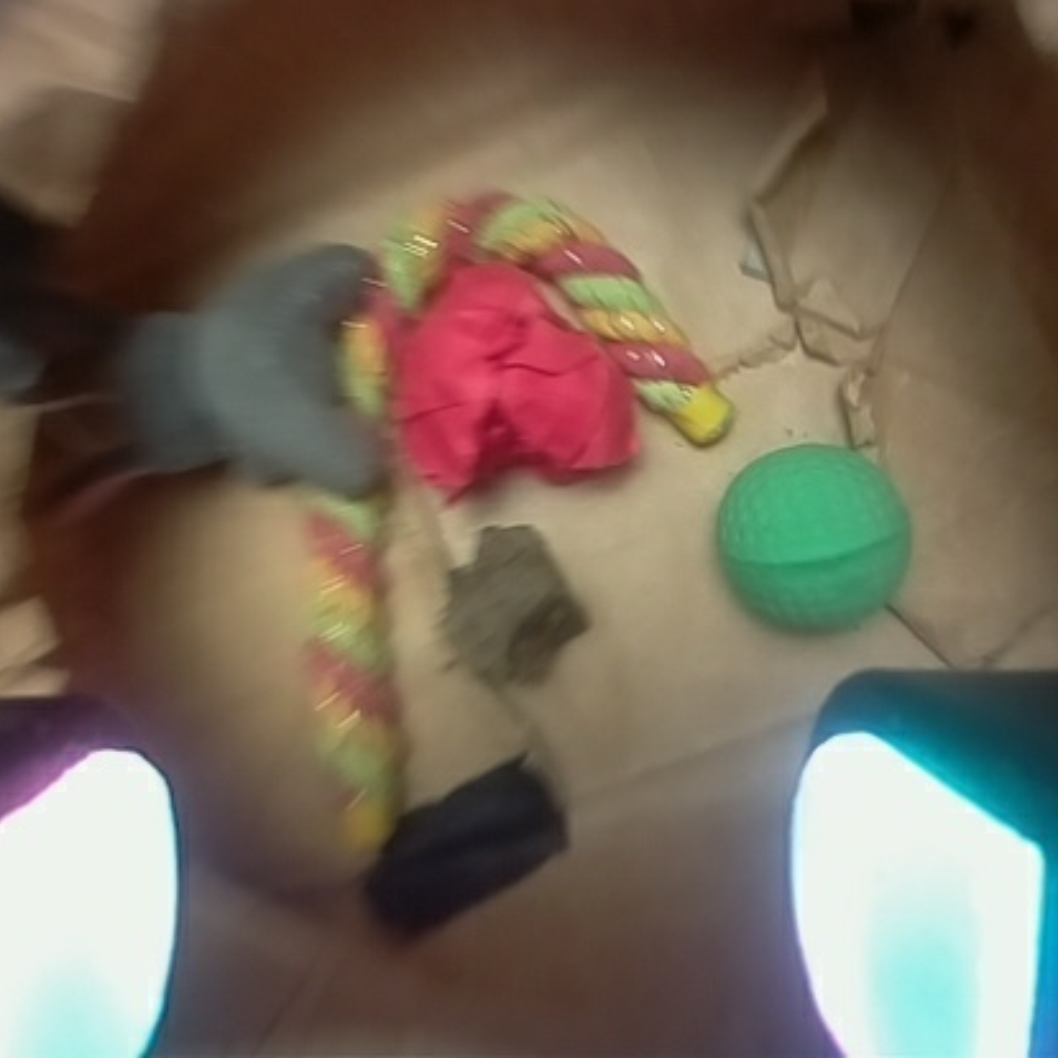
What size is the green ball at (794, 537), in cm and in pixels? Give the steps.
Physical span: about 3.8 cm
Endpoints: (719, 537), (911, 537)
Apparent span = 911 - 719 = 192 px
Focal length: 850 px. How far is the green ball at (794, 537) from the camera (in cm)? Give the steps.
Distance = focal length * physical span / apparent span = 850 * 3.8 / 192 = 16.8 cm
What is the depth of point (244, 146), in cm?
19.7
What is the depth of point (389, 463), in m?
0.202
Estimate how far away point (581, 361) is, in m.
0.175
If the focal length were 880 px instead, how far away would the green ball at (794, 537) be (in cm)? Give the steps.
Distance = focal length * physical span / apparent span = 880 * 3.8 / 192 = 17.4 cm
